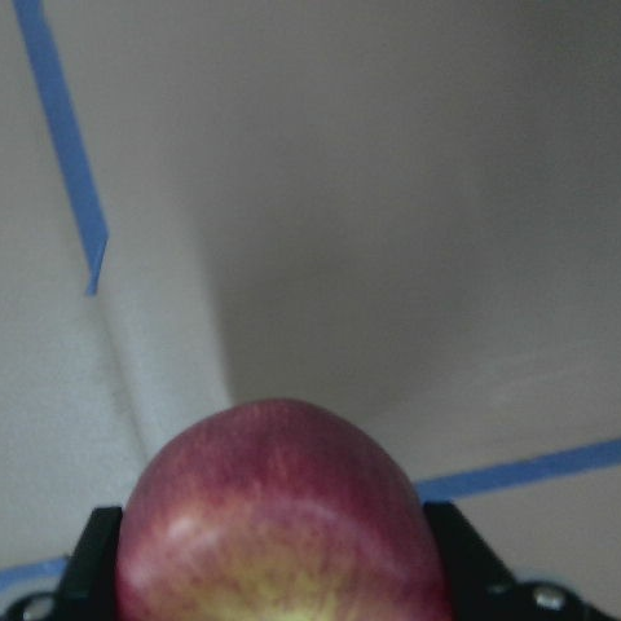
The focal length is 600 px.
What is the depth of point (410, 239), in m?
0.191
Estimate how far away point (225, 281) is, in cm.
19.7
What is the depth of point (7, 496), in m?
0.217
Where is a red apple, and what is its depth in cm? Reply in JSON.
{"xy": [271, 514], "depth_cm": 11.7}
